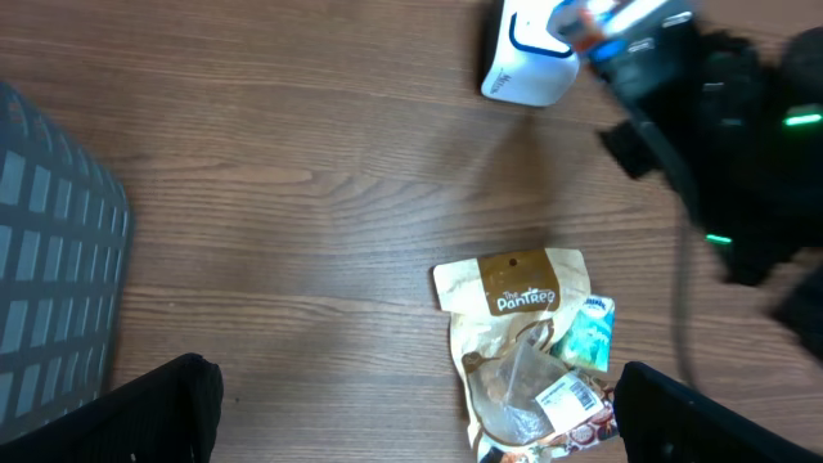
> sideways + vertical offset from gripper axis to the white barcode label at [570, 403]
right 13.9 centimetres / down 22.4 centimetres
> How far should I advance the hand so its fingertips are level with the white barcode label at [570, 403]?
~19.3 centimetres
